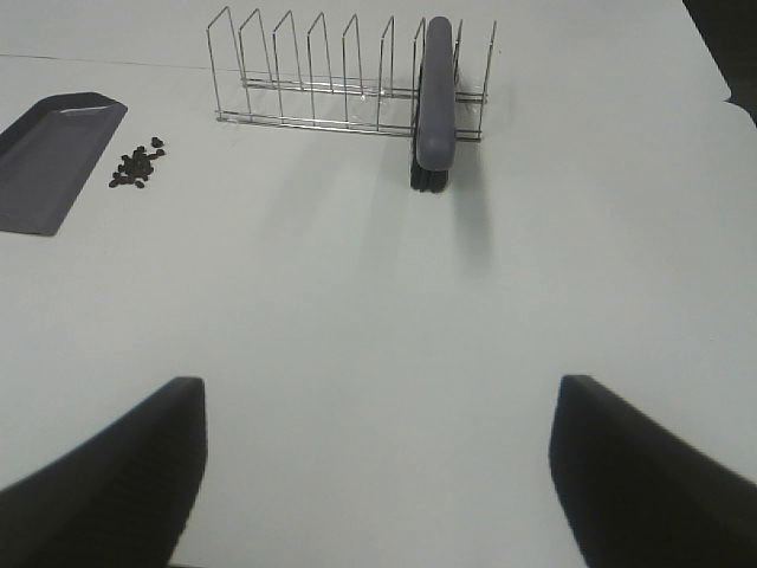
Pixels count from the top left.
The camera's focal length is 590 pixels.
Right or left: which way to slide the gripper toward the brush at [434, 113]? right
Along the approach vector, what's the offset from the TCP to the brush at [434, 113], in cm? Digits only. 33.8
